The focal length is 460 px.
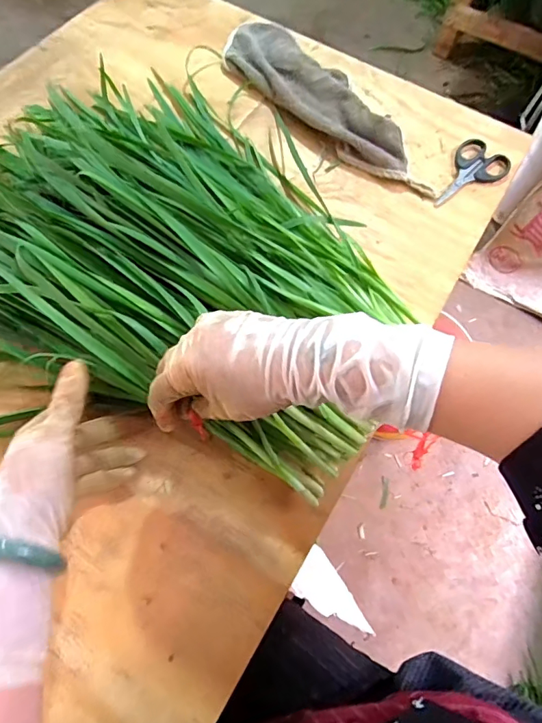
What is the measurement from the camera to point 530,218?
3.241 ft

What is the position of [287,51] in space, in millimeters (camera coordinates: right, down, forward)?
(22, -400, 595)

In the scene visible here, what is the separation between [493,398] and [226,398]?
5.66 inches

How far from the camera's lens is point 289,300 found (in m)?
0.355

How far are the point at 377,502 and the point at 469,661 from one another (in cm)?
30.2

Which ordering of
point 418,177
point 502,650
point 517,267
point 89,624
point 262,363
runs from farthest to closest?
point 517,267
point 502,650
point 418,177
point 89,624
point 262,363

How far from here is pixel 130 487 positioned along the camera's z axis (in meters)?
0.377

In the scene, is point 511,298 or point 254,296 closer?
point 254,296

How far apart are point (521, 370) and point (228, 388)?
153 mm

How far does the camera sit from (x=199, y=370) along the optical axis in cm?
26.8

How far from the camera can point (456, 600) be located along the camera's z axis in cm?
83.5

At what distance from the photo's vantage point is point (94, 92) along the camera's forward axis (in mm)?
572

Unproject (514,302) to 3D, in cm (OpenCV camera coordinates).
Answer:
(59.3, -14.2, 112.0)

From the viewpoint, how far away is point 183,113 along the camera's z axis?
0.561m

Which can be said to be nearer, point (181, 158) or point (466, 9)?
point (181, 158)

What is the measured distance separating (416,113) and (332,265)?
0.314 meters

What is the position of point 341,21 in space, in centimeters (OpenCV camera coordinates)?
(26.2, -127.0, 172.3)

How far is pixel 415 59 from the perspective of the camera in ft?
5.057

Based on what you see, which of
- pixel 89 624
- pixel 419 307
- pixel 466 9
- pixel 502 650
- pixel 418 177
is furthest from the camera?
pixel 466 9

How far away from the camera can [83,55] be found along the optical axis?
0.603 m

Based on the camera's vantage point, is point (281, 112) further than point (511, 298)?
No

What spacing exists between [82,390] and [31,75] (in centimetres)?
49.6

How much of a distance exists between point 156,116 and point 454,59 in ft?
4.709
